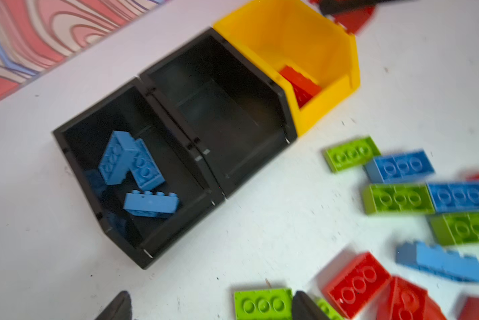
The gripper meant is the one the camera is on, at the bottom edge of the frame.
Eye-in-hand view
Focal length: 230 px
Q1. In the camera on the hand, the yellow bin at [277, 31] is how much up or down from the gripper center line? Reply in plain English.
A1. Move 12.2 centimetres up.

Q2. need to line the fingers up with the blue lego at [400, 168], which way, left or right? Reply in plain English.
A2. Going by the photo, right.

Q3. which way to nudge the arm for the yellow bin at [277, 31], left or right
Reply in plain English.
A3. The yellow bin at [277, 31]? right.

Q4. I'm aiming for the green brick at [261, 306]: left or right from here? Reply in plain English.
A4. That's right.

